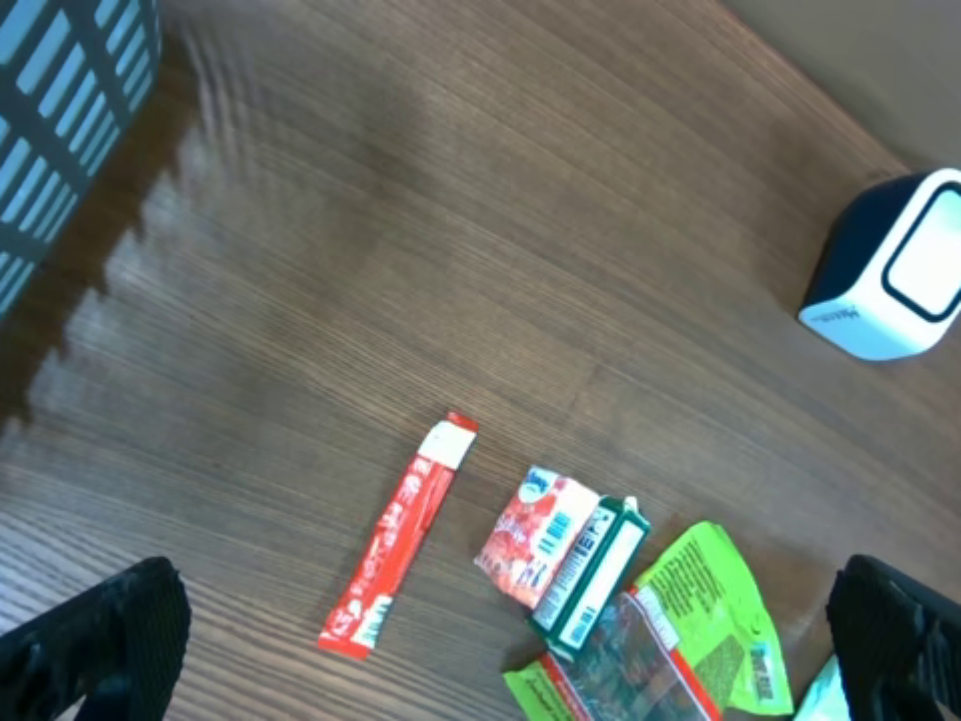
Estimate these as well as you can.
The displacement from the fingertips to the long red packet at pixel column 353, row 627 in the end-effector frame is 3.6 in left, 9.0 in down and 7.7 in forward.
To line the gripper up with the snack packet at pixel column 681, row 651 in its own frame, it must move 11.5 in down.
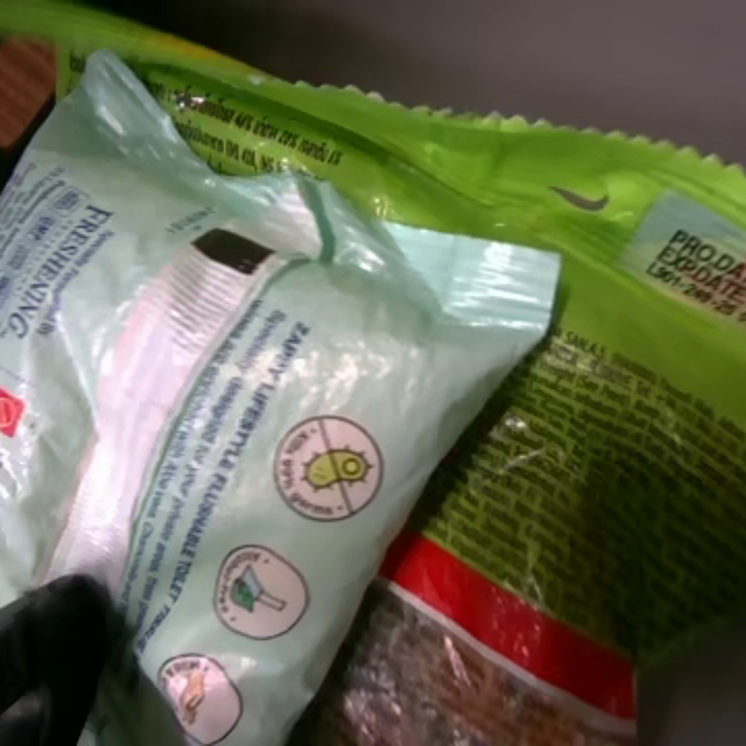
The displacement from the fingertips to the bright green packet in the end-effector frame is 0.8 in right, 0.6 in up and 0.5 in forward.
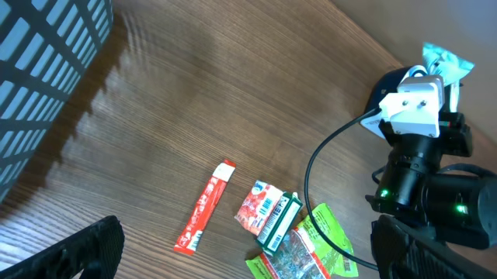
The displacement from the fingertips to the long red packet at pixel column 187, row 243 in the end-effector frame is 3.6 in left, 9.1 in down and 7.7 in forward.
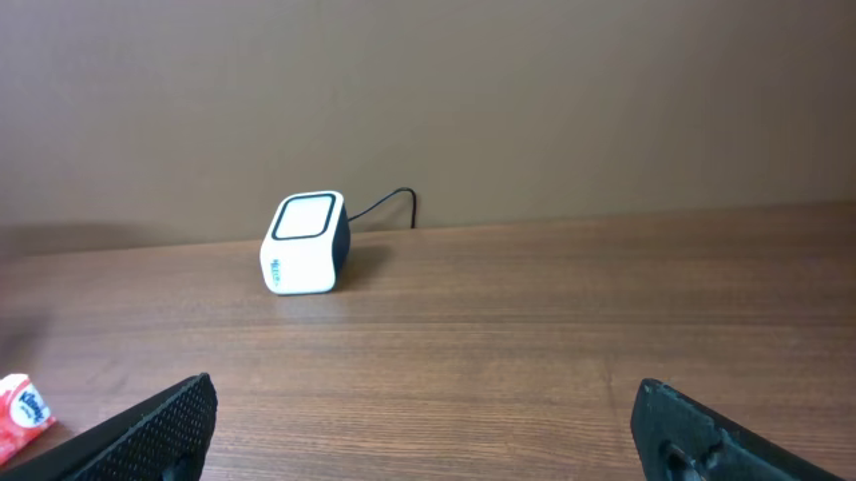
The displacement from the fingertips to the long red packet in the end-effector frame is 12.7 in left, 7.9 in down and 7.2 in forward.
